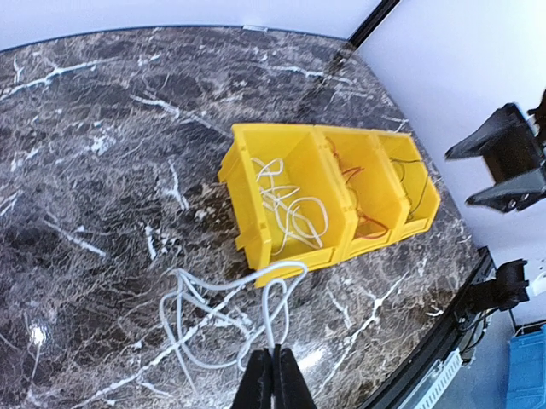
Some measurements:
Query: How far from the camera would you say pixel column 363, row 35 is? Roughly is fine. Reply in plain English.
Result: In this image, the depth of pixel column 363, row 35 is roughly 76 centimeters.
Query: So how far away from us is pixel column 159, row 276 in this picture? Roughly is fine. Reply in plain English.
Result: Measured from the camera, pixel column 159, row 276 is 30 centimeters away.
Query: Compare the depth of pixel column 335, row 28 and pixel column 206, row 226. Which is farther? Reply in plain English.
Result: In this photo, of pixel column 335, row 28 and pixel column 206, row 226, the more distant one is pixel column 335, row 28.
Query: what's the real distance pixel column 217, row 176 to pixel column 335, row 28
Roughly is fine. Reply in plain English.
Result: The distance of pixel column 217, row 176 from pixel column 335, row 28 is about 64 centimeters.
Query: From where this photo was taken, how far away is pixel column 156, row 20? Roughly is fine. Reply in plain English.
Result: The estimated depth of pixel column 156, row 20 from the camera is 47 centimeters.
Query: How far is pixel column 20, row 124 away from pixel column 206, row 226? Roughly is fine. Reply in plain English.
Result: Measured in 3D, the distance from pixel column 20, row 124 to pixel column 206, row 226 is 29 centimeters.
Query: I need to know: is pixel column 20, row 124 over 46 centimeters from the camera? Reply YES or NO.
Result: NO
